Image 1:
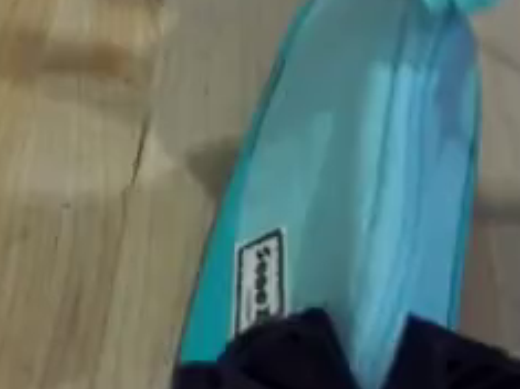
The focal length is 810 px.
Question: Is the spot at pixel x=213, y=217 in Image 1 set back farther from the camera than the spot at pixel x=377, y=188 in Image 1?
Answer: Yes

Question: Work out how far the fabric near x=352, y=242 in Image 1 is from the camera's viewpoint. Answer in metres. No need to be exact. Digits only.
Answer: 0.20

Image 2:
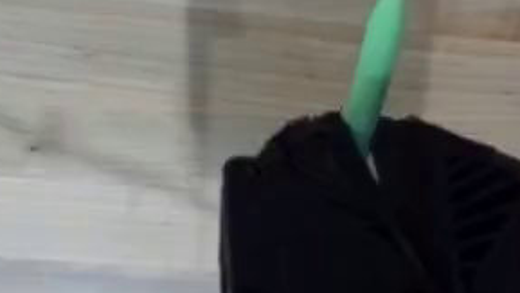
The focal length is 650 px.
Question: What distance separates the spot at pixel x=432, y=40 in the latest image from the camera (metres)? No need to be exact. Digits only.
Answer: 0.30

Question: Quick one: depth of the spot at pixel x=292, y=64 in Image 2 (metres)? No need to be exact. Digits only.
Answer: 0.29

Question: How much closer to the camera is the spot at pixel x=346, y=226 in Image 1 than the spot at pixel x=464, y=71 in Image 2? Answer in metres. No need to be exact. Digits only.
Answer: 0.10

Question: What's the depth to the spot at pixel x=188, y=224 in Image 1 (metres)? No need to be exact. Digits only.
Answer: 0.29

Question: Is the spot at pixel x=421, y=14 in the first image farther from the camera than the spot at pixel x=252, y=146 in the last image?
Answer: No

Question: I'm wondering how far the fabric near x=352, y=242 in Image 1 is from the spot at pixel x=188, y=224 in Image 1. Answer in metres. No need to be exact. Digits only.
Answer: 0.10

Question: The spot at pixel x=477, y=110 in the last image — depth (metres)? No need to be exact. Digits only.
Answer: 0.31

